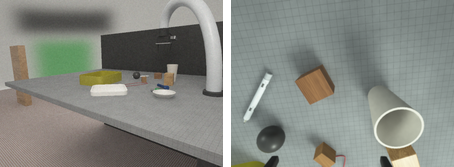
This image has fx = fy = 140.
(1) Using depth, how far is the cup at (395, 122) from point (238, 3) in mm?
Solution: 347
(2) Say the depth of the cup at (395, 122). I need it in mm.
Solution: 251
(3) depth from camera for the marker at (258, 96)
I need it in mm.
Solution: 290
(4) Depth of the block at (315, 84) from the viewer in mm?
Solution: 251
(5) How far into the scene is the ball at (270, 139), counting from the camera in mm?
Solution: 281
(6) Work out how far point (320, 133) is from the camera's viewpoint. I need it in mm.
Solution: 337
